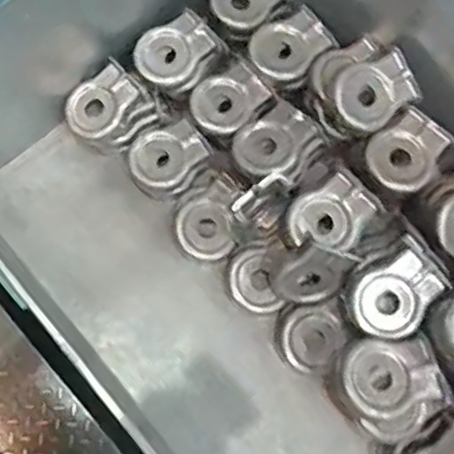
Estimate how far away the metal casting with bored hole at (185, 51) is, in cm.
100.8
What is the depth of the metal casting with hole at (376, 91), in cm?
92.4
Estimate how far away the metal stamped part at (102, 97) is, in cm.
98.7
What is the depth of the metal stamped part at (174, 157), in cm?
100.4
